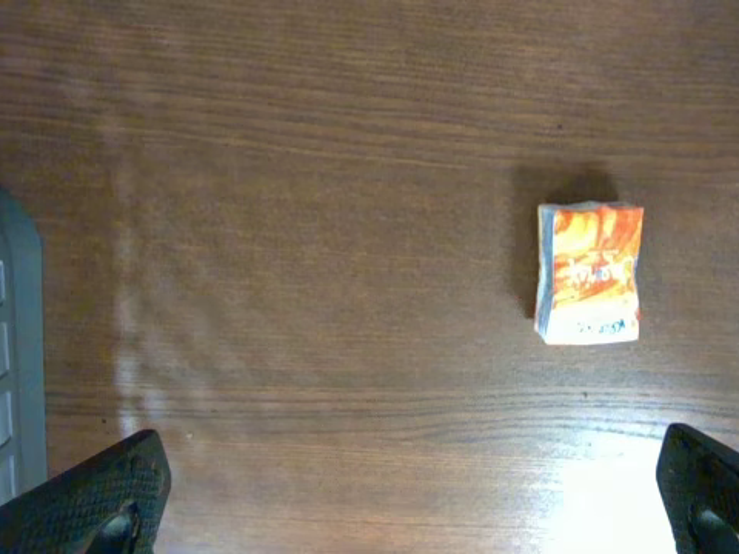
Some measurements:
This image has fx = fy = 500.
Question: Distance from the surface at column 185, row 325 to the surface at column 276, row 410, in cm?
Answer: About 7.4 cm

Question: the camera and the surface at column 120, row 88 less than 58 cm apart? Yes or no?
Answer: Yes

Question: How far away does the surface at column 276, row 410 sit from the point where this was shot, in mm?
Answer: About 315 mm

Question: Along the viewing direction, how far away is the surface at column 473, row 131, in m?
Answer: About 0.273 m

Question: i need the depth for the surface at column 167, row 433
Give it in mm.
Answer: About 322 mm

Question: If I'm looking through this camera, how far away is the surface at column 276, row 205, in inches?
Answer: About 11.3 in

